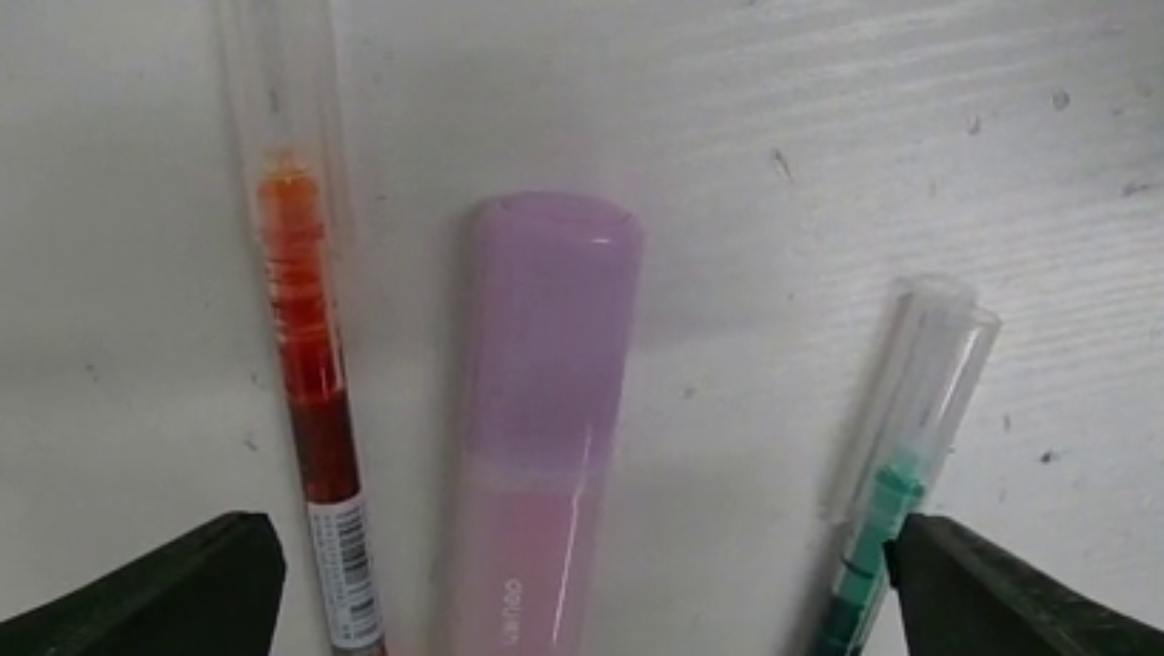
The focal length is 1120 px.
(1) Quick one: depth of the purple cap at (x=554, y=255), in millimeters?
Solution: 171
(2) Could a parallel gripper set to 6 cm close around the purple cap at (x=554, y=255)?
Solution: Yes.
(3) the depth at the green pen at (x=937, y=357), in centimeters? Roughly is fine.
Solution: 19
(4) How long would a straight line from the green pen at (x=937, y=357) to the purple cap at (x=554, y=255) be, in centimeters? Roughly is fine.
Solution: 7
